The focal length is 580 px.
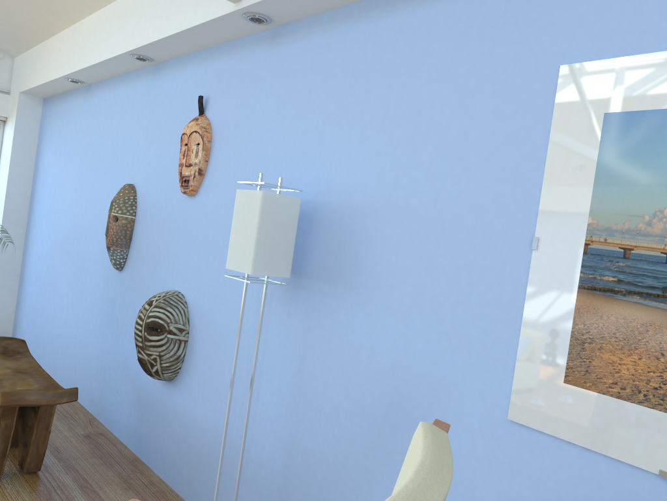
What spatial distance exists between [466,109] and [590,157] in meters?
0.43

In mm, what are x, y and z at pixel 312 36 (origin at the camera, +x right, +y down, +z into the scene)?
(-83, -861, 2324)

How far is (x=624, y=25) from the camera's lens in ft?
4.60

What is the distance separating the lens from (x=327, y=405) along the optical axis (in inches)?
81.0

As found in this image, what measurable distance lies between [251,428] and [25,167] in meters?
3.97

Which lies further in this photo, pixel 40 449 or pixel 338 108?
pixel 40 449

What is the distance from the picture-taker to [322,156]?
2.21 metres

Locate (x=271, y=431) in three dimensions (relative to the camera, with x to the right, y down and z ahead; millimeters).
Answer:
(-243, 714, 2281)

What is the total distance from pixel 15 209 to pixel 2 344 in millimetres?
2343

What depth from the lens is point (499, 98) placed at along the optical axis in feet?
5.41

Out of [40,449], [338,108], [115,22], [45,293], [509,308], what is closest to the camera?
[509,308]

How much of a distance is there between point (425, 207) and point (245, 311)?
1038 millimetres

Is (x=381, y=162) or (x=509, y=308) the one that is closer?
(x=509, y=308)

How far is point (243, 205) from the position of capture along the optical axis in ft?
6.97

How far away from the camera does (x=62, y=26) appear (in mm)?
4176

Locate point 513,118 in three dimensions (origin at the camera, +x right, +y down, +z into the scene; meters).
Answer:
(0.50, -0.37, 1.61)

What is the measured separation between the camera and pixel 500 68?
1653mm

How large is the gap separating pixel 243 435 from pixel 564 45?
5.63 feet

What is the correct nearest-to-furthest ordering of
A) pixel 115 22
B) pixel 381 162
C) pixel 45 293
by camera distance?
pixel 381 162, pixel 115 22, pixel 45 293

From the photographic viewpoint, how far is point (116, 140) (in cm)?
379

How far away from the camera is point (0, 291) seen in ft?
16.9

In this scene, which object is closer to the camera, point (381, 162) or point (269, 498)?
point (381, 162)

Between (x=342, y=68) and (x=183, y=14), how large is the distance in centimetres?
107
